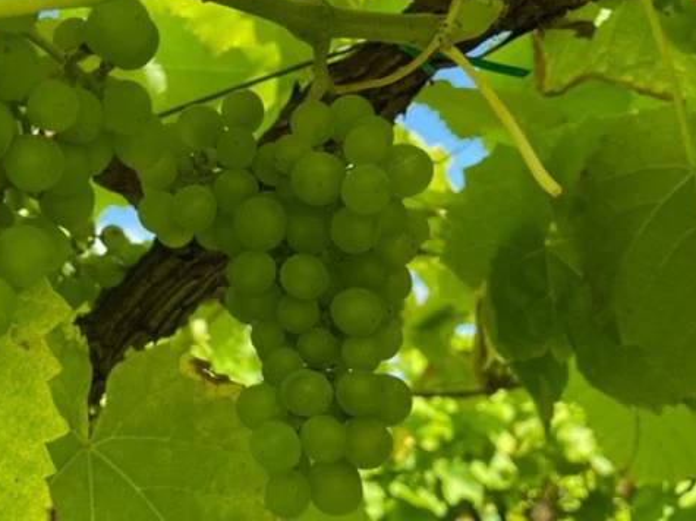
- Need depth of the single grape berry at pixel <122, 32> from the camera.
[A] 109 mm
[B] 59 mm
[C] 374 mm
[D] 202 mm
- C
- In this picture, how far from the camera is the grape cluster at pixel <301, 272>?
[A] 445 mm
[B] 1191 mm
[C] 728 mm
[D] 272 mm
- A
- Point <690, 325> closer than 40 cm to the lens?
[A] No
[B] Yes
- A
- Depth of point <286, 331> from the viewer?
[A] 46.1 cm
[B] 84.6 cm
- A
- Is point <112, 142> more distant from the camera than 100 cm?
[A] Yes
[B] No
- B
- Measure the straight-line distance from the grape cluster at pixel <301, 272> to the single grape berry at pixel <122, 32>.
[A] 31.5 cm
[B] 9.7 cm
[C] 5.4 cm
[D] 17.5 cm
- B
